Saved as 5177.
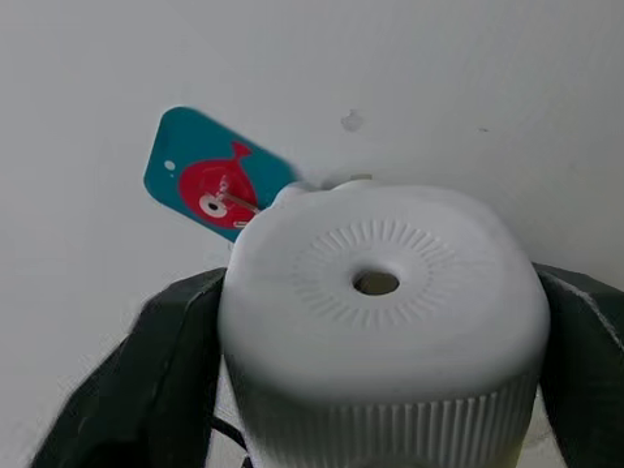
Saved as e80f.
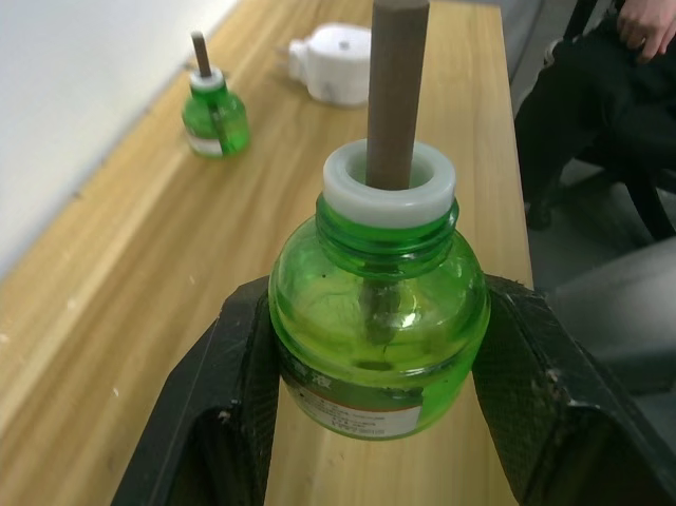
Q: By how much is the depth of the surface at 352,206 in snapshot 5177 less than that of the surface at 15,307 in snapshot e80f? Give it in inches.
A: 4.4 in
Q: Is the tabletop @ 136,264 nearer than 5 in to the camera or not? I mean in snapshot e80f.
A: nope
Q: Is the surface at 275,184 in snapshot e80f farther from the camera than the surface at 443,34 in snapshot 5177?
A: yep
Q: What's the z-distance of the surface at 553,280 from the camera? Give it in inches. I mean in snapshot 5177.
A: 3.4 in
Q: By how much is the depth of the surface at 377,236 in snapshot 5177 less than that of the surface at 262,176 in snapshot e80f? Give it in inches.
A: 7.2 in
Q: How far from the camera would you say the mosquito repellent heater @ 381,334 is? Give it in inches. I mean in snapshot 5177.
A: 3.1 in
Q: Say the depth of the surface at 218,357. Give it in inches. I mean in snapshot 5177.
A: 3.6 in
